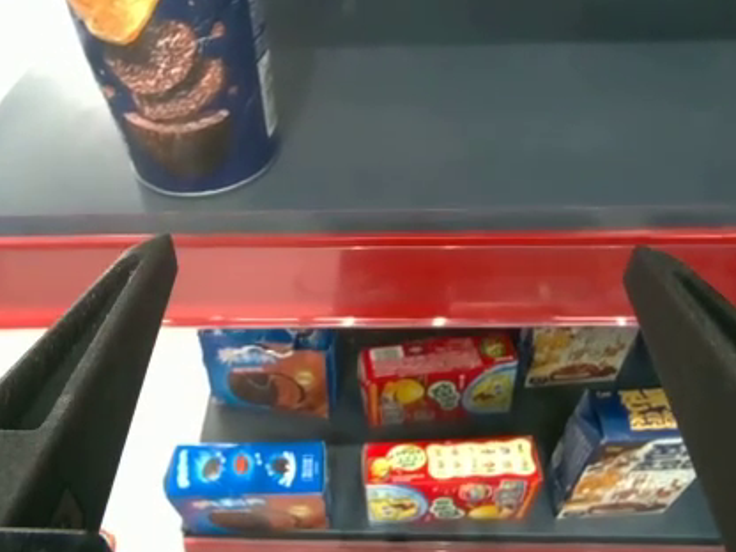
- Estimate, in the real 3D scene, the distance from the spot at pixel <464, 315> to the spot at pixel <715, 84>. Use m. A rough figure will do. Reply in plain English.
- Straight-line distance, the spot at pixel <464, 315> to the spot at pixel <715, 84>: 0.17 m.
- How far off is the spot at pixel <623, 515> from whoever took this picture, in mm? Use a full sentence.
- The z-distance from the camera to the spot at pixel <623, 515> is 522 mm.
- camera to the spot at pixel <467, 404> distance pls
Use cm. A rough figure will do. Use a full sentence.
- The distance from the camera to the spot at pixel <467, 404> is 58 cm.
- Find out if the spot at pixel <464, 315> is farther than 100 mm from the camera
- yes
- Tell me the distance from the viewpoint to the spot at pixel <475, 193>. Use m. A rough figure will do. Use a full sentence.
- Measured from the camera, the spot at pixel <475, 193> is 0.23 m away.
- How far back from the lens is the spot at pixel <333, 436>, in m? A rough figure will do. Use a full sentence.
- Seen from the camera, the spot at pixel <333, 436> lies at a depth of 0.59 m.
